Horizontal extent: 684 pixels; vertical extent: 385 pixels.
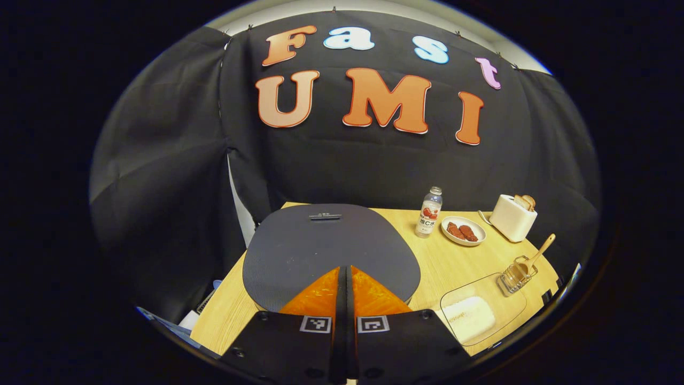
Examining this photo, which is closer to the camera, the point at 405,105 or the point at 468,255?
the point at 468,255

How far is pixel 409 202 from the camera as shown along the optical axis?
0.753 meters

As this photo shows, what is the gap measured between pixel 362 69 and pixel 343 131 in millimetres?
327

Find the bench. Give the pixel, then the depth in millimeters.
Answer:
(427,267), 394 millimeters

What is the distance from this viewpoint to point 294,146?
2.348 feet

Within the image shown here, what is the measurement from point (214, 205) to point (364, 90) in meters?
0.919

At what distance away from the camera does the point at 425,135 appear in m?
0.608

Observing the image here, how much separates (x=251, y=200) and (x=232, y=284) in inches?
28.16

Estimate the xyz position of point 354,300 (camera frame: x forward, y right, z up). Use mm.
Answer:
(93, 8, -80)

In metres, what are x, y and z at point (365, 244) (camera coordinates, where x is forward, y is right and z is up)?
(0.216, 0.032, -0.074)

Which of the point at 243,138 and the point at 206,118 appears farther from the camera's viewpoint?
the point at 243,138

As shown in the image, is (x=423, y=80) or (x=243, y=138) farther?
(x=243, y=138)

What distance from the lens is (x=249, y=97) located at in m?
0.642

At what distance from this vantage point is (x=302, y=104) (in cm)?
62.0

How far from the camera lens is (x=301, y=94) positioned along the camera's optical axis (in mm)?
598

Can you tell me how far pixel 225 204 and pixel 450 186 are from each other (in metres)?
1.156

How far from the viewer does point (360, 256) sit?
193 mm

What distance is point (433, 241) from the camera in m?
0.503
